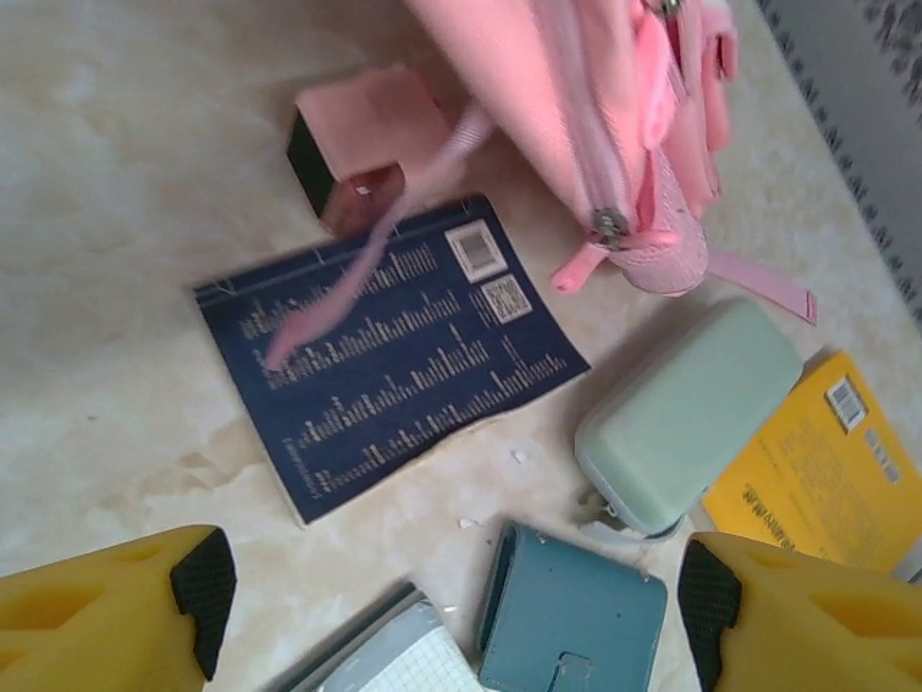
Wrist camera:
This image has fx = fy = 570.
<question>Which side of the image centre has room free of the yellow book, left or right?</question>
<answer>left</answer>
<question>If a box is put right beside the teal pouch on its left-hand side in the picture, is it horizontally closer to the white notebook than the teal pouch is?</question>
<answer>yes</answer>
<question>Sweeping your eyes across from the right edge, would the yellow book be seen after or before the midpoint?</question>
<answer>before</answer>
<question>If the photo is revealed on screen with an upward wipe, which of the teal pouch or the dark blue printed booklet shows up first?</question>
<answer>the teal pouch</answer>
